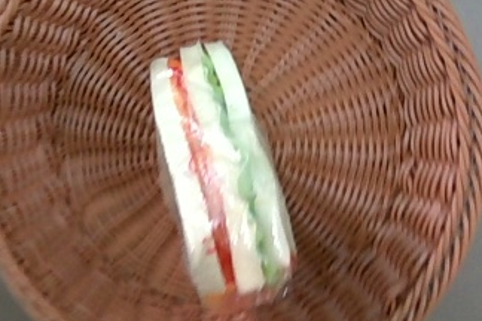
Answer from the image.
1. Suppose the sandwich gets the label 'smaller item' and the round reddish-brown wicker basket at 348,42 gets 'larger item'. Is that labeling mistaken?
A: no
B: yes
A
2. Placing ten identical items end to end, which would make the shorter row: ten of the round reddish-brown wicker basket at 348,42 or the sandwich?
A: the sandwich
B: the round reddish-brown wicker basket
A
